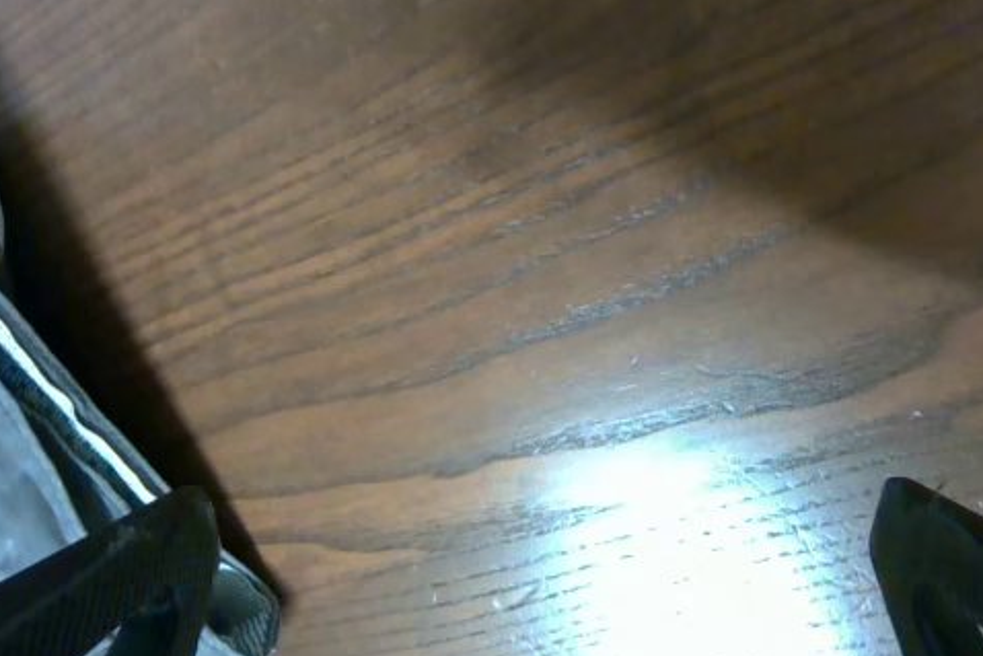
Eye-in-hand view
The lateral correction needed for the grey garment at [44, 449] is to the left.
The along-axis distance from the fingertips to the grey garment at [44, 449] works out to 9.5 centimetres.
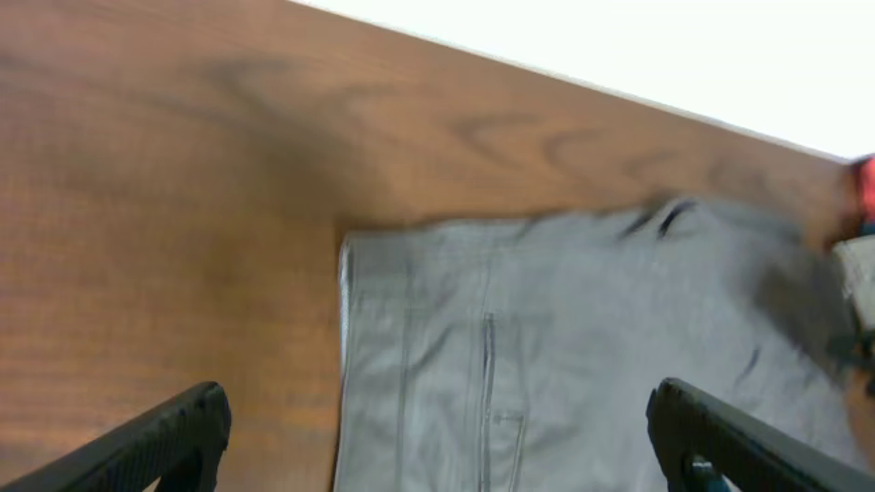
The lateral correction needed for the grey garment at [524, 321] is to the right.
The along-axis distance from the fingertips to the grey garment works out to 22.4 centimetres.
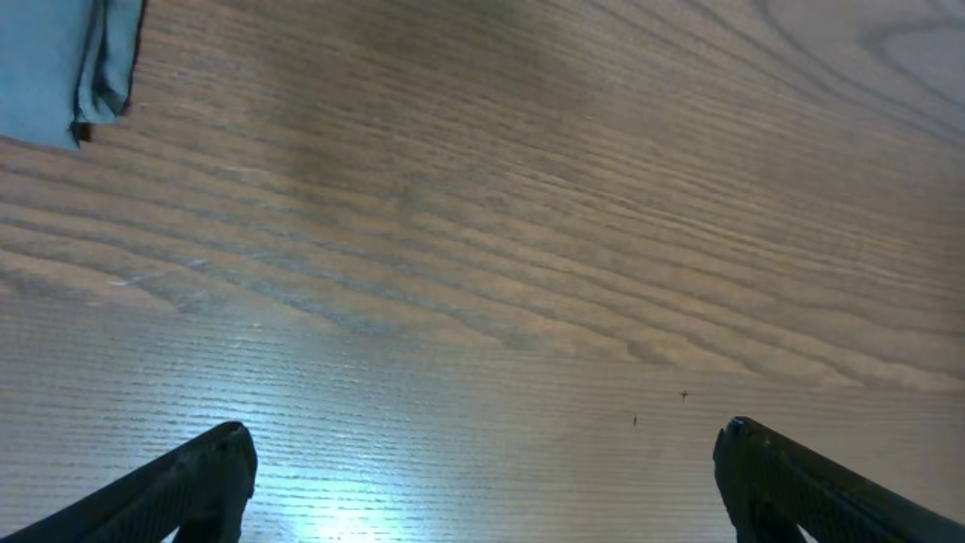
The lateral correction needed for the grey garment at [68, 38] is to the left.
The along-axis distance from the fingertips to the grey garment works out to 14.4 centimetres.
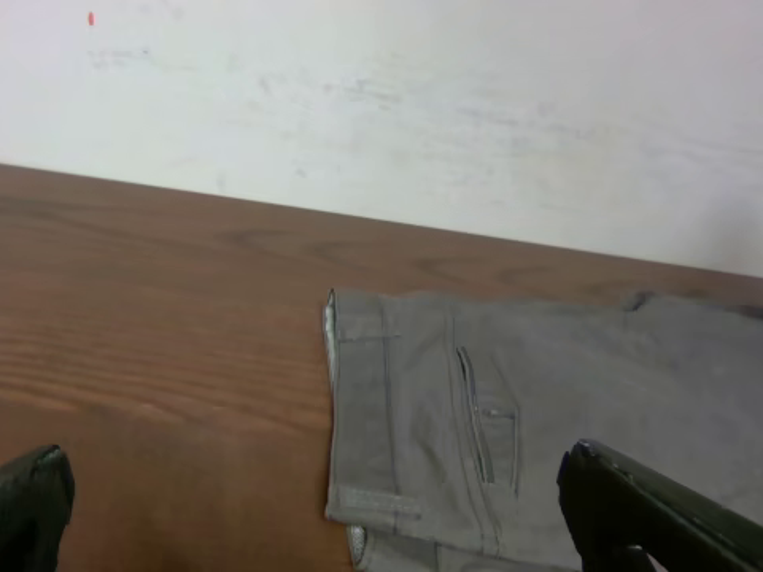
The lateral correction needed for the grey garment at [476, 383] is to the right.
The along-axis distance from the fingertips to the grey garment at [476, 383] works out to 25.2 centimetres.
